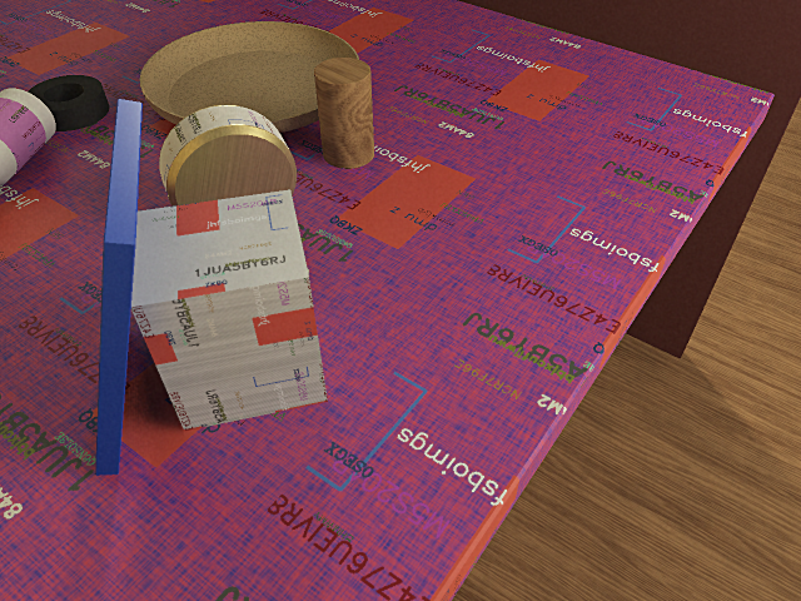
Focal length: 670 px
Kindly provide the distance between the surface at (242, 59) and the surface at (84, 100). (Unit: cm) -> approximately 15.3 centimetres
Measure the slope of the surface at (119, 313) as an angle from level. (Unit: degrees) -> approximately 90°
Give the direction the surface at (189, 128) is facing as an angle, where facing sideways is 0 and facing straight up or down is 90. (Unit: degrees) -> approximately 65°
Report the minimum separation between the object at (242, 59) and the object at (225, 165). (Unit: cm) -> approximately 6.3 centimetres
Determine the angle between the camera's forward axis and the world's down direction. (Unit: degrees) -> approximately 44°
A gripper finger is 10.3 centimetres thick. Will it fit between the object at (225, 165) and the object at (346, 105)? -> nope
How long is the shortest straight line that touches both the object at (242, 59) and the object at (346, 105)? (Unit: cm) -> approximately 1.6 centimetres
